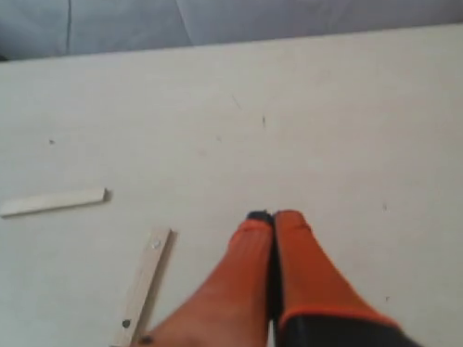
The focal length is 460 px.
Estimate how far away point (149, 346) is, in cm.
6.2
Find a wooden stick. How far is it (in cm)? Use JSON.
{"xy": [42, 202], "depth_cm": 48.5}
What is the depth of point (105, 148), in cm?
54.2
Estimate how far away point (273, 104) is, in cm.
56.9
